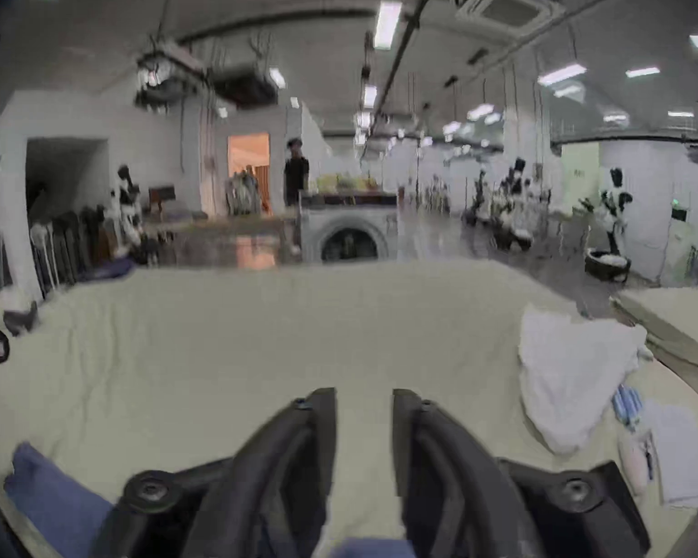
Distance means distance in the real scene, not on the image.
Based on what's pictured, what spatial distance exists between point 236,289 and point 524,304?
0.87 metres

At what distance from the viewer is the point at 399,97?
6520mm

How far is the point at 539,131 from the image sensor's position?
4.60 metres

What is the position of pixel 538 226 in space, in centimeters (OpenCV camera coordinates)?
(426.0, -119.8, 470.4)

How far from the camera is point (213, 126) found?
207.94 inches

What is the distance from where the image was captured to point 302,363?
1.470 ft

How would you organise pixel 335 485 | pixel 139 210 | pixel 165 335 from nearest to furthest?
pixel 335 485 → pixel 165 335 → pixel 139 210

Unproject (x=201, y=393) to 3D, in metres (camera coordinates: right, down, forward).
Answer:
(-0.250, 0.191, 0.361)

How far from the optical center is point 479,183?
5.87 meters

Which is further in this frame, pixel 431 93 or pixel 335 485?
pixel 431 93

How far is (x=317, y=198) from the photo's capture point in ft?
4.80

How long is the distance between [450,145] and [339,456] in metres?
8.35

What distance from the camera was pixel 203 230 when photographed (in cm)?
130.0

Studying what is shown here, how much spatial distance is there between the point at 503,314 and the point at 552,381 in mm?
289

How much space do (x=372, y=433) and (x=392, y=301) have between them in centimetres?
40.9

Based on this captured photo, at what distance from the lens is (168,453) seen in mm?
244

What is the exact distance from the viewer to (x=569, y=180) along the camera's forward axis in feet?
11.39

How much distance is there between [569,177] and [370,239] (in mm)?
4806

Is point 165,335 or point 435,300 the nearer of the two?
point 165,335

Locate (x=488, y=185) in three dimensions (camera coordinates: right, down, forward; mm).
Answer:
(3670, -2488, 5877)

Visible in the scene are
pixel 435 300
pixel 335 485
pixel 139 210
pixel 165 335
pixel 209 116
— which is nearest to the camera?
pixel 335 485

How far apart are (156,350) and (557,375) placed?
0.78 metres
